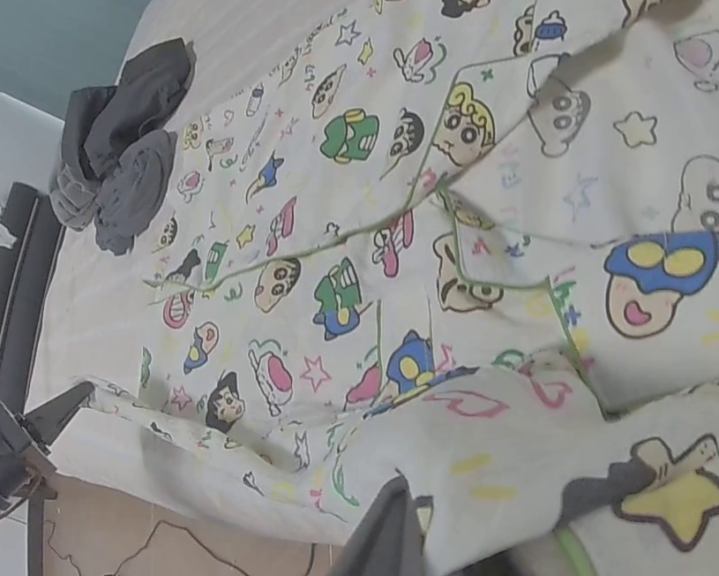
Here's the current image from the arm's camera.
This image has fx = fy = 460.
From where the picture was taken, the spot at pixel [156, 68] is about 69.4 centimeters away.
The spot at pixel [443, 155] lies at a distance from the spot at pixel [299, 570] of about 89.5 centimeters.
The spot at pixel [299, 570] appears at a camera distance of 85.1 centimeters.
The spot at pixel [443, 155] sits 24.8 centimeters from the camera.
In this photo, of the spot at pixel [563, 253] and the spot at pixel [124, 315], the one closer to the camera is the spot at pixel [563, 253].
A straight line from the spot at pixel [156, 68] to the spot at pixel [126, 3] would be 149.4 centimeters long.
